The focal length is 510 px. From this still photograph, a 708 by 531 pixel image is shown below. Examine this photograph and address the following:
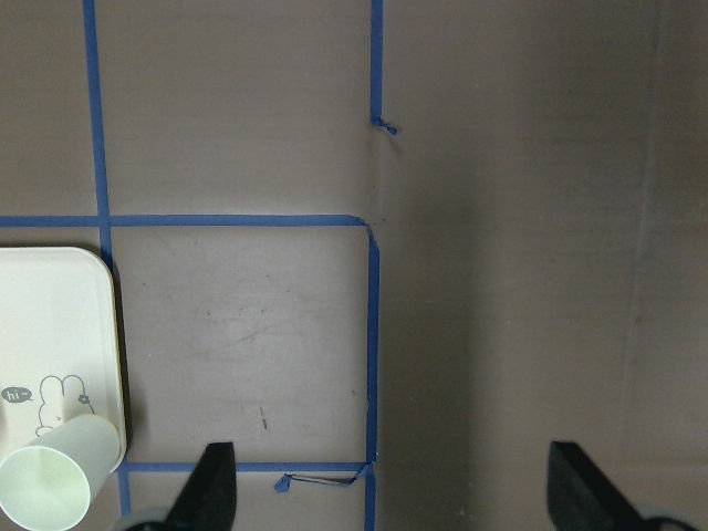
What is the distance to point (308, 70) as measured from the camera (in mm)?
435

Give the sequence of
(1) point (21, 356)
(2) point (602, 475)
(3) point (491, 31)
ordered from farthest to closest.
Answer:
(1) point (21, 356), (3) point (491, 31), (2) point (602, 475)

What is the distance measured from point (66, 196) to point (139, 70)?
5.03 inches

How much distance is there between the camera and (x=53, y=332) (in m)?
0.470

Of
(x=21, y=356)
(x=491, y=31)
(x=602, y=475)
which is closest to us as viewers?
(x=602, y=475)

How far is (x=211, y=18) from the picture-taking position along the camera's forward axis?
428 millimetres

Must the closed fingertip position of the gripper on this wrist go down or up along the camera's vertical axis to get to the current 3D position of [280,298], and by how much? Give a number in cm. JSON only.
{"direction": "up", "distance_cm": 3.0}

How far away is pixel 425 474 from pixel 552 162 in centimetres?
31.5

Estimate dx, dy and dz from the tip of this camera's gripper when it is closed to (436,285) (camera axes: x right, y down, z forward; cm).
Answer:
(6.0, -4.1, 30.7)

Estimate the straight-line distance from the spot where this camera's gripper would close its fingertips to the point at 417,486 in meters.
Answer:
0.378

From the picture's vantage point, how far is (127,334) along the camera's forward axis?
0.473 m

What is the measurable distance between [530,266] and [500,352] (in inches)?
3.33

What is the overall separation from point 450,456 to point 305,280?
0.221m

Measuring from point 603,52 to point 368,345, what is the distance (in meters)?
0.326

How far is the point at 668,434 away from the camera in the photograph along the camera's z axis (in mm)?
493

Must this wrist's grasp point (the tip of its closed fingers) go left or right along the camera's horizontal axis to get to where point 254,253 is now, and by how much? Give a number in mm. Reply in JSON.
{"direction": "left", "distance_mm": 104}

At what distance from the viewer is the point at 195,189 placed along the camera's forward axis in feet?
1.480

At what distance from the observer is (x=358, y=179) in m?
0.451

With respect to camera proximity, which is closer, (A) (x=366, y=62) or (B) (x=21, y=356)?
(A) (x=366, y=62)

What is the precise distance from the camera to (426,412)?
0.488 m

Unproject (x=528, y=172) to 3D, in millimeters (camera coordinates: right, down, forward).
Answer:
(151, -84, 451)

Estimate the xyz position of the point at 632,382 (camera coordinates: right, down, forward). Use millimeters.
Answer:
(260, 108, 484)

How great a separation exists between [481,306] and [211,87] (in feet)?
1.004

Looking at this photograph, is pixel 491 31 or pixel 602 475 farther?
pixel 491 31

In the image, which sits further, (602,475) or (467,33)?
(467,33)

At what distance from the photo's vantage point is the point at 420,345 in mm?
476

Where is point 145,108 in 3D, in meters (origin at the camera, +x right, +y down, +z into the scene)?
(-0.181, -0.136, 0.440)
